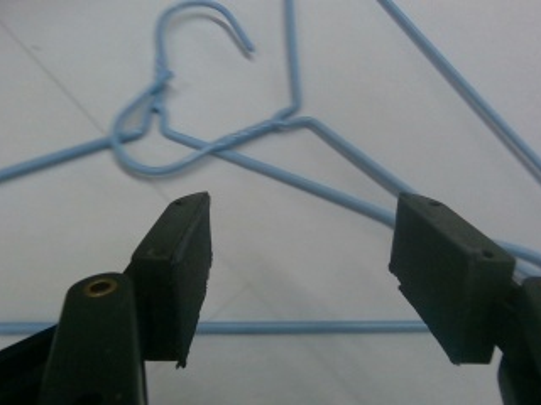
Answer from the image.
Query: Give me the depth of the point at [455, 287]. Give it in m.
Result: 0.074 m
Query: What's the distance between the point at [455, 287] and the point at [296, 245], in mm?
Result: 99 mm
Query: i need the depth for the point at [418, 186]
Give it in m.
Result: 0.186 m
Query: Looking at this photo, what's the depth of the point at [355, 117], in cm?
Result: 20.5 cm
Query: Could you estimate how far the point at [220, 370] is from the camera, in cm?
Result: 14.5 cm
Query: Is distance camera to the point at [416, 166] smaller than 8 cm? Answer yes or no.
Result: no
